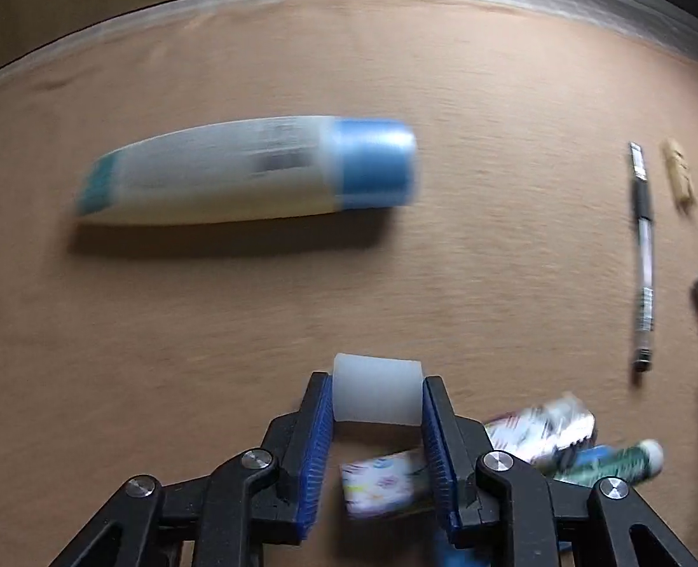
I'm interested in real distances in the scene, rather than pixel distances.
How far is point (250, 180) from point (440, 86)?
0.456 ft

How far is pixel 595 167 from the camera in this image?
0.19 metres

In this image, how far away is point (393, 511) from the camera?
109 millimetres

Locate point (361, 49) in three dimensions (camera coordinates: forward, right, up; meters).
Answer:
(0.222, 0.006, 0.150)

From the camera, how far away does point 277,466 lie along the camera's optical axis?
8.2 cm

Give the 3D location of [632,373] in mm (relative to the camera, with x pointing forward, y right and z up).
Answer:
(145, 132, -43)

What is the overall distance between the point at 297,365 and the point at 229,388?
0.089 feet

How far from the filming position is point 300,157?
0.464 feet

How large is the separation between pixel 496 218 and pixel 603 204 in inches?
2.93

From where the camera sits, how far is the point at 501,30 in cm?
25.3

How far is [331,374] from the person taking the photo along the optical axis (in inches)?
5.56

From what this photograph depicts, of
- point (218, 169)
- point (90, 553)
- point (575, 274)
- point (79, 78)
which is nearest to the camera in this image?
point (90, 553)

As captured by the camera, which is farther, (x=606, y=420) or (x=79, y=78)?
(x=79, y=78)

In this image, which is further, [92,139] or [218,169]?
[92,139]

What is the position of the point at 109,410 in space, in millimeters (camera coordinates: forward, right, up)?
(129, -96, -50)

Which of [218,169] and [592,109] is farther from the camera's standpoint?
[592,109]

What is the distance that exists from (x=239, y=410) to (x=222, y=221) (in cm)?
7.4

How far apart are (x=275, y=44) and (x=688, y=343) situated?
1.012ft

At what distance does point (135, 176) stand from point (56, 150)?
105mm

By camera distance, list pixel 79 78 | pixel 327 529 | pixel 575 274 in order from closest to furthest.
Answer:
pixel 327 529 < pixel 575 274 < pixel 79 78

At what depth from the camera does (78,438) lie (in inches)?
4.85

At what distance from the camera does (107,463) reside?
121 mm

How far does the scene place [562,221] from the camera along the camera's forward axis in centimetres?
17.5
